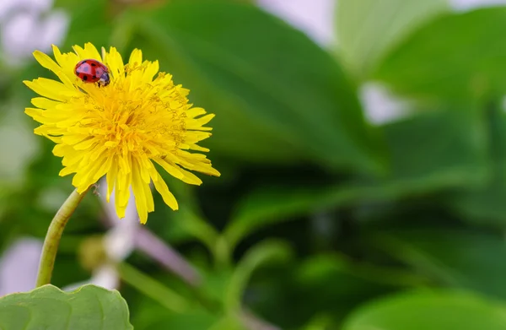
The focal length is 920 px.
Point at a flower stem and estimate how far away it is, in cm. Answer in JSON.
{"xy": [56, 237], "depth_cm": 16.7}
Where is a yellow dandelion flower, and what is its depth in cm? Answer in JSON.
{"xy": [121, 126], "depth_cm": 17.5}
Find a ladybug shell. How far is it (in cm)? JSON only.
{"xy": [90, 70], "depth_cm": 17.8}
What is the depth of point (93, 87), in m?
0.178
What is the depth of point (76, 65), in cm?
17.7
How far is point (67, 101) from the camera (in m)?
0.169
